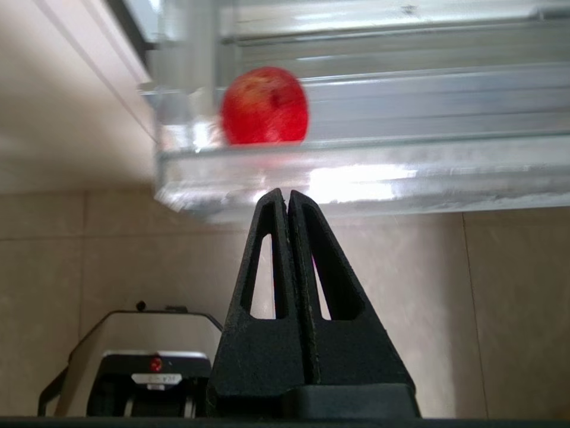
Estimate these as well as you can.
Q: Given 170 centimeters, is the spot at pixel [197, 249] nearer the camera than that?
[A] Yes
[B] No
A: [A]
Q: Given 20 centimeters, is the red fruit at [263, 106] nearer the camera than that?
[A] No
[B] Yes
A: [A]
Q: Given 200 centimeters, is the spot at pixel [529, 221] nearer the camera than that?
[A] No
[B] Yes
A: [B]
Q: Given 280 centimeters, is the spot at pixel [488, 251] nearer the camera than that?
[A] Yes
[B] No
A: [A]
